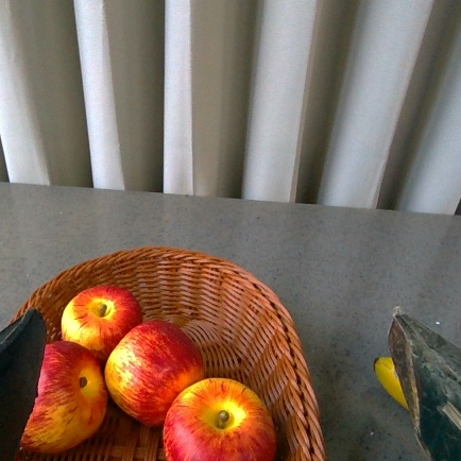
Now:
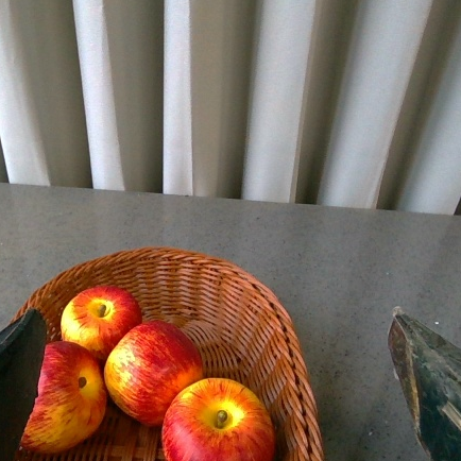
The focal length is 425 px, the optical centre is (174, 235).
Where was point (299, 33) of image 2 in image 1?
[300, 32]
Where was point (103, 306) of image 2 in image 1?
[104, 306]
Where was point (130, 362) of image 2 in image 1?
[131, 362]
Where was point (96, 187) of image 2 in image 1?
[96, 186]
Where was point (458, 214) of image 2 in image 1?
[458, 214]
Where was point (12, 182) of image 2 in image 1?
[12, 181]
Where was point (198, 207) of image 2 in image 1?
[198, 207]
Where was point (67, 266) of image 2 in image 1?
[67, 265]
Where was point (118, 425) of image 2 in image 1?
[119, 425]
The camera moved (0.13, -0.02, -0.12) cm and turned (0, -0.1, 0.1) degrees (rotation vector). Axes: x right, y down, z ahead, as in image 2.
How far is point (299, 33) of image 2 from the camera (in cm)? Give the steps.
Same point in image 1: (300, 32)
Lens distortion: small
Corrected for the turn = (300, 32) rotated by (0, 0.1, -0.1) degrees = (300, 32)
Disparity in x = 300 - 299 = 1 px, too small to triangulate
Estimated depth ≈ 54.0 cm
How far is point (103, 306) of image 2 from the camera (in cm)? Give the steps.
Same point in image 1: (104, 306)
Lens distortion: small
Corrected for the turn = (104, 306) rotated by (0, 0.1, -0.1) degrees = (105, 306)
Disparity in x = 105 - 103 = 2 px, too small to triangulate
Estimated depth ≈ 36.2 cm
